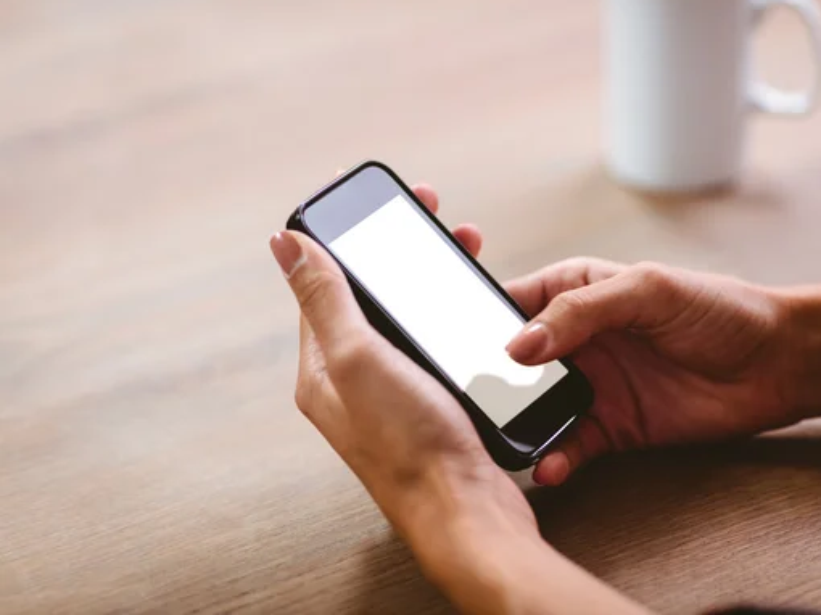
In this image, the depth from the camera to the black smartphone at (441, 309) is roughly 65.3 cm.
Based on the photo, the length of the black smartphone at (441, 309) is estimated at 11.8 cm.
